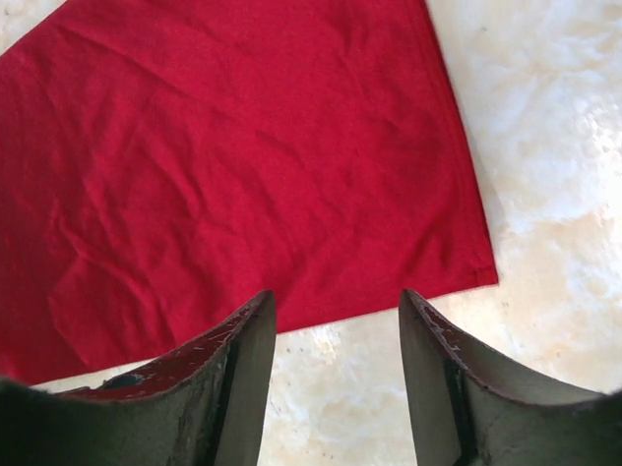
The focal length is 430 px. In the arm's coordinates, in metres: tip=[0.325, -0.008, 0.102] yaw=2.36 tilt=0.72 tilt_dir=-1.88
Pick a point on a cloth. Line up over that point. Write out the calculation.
Cloth: pixel (199, 152)
Spot straight below the gripper: (400, 240)
Offset right in the picture ≈ -0.127 m
Offset up in the picture ≈ 0.043 m
Picture right, in the arm's axes = (cos(yaw), sin(yaw)) = (cos(2.36), sin(2.36)) = (-0.710, 0.704)
Picture up, in the arm's axes = (-sin(yaw), cos(yaw)) = (-0.704, -0.710)
Move = offset right × picture right + offset up × picture up = -0.127 × (-0.710, 0.704) + 0.043 × (-0.704, -0.710) = (0.060, -0.120) m
New position = tip + move = (0.325, -0.008) + (0.060, -0.120) = (0.385, -0.128) m
Distance to move = √(0.060² + (-0.120)²) = 0.134 m
Lined up before the move (within 0.02 m)? 0.134 ≥ 0.02, so no
